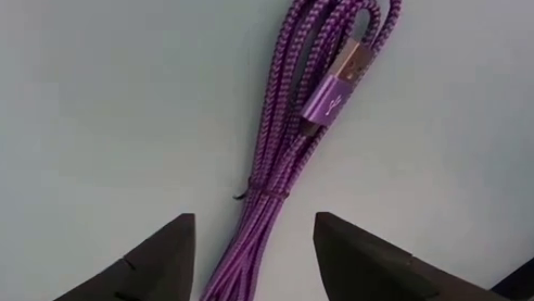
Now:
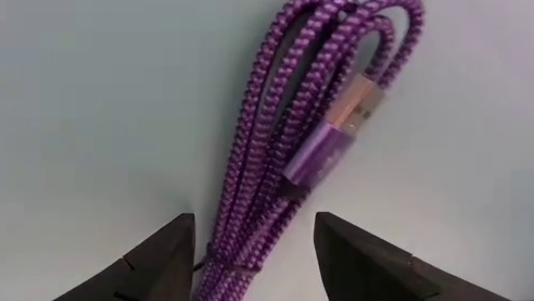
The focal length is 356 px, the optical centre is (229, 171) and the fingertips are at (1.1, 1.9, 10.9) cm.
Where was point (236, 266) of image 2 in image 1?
[269, 192]
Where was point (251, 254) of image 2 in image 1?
[280, 182]
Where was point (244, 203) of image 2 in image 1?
[274, 140]
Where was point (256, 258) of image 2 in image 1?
[284, 184]
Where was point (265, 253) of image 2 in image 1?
[291, 182]
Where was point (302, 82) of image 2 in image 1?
[312, 47]
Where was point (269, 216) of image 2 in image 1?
[293, 149]
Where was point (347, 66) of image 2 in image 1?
[347, 37]
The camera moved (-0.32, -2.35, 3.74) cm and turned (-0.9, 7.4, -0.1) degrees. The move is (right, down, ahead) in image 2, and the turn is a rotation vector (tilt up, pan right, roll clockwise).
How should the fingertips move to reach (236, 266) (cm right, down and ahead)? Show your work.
Match in image 1: (269, 192)
Lens distortion: small
Without the rotation = (269, 192) rotated by (0.9, -7.4, 0.1) degrees = (223, 186)
Disparity in y = 186 − 266 = -80 px
Pixels from centre = 186 − 171 = 15 px
Depth = (focal length × move down − pixels from centre × move ahead) / disparity = (356 × (-2.35) − 15 × 3.74) / (-80) = (-836.6 − 56.1) / (-80) = -892.7 / (-80) = 11.2 cm
Right of the camera = (x − centre x) × depth / focal length = (236 − 229) × 11.2 / 356 = 0.2 cm
Down from the camera = (y − centre y) × depth / focal length = (266 − 171) × 11.2 / 356 = 3.0 cm
Offset = (right, down, depth) − fingertips = (0.2, 3.0, 11.2) − (1.1, 1.9, 10.9) = (-0.9, 1.1, 0.3) cm
Would the fingertips close on that exact spot? maybe
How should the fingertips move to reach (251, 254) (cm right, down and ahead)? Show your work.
Match in image 1: (280, 182)
Lens distortion: small
Without the rotation = (280, 182) rotated by (0.9, -7.4, 0.1) degrees = (234, 176)
Disparity in y = 176 − 254 = -78 px
Pixels from centre = 176 − 171 = 5 px
Depth = (focal length × move down − pixels from centre × move ahead) / disparity = (356 × (-2.35) − 5 × 3.74) / (-78) = (-836.6 − 18.7) / (-78) = -855.3 / (-78) = 11.0 cm
Right of the camera = (x − centre x) × depth / focal length = (251 − 229) × 11.0 / 356 = 0.7 cm
Down from the camera = (y − centre y) × depth / focal length = (254 − 171) × 11.0 / 356 = 2.6 cm
Offset = (right, down, depth) − fingertips = (0.7, 2.6, 11.0) − (1.1, 1.9, 10.9) = (-0.4, 0.7, 0.1) cm
Would the fingertips close on that exact spot? yes
